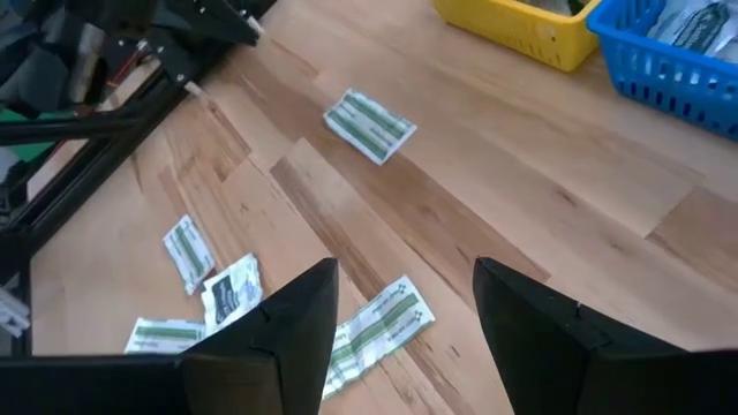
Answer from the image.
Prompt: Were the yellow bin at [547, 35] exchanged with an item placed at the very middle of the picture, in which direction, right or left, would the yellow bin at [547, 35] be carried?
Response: left

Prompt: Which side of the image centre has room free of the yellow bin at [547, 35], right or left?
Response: left

